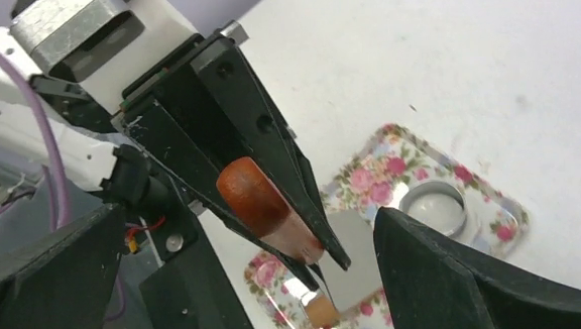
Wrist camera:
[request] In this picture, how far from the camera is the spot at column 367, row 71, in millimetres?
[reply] Approximately 669 mm.
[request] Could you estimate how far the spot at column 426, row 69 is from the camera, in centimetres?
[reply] Depth: 63.3 cm.
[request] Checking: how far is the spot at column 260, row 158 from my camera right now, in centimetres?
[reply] Somewhere near 21.3 cm.
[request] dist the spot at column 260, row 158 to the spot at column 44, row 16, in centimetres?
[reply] My estimate is 10.9 cm.
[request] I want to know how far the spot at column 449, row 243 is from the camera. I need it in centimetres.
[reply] 11.0 cm, roughly.
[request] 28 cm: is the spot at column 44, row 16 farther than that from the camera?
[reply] no
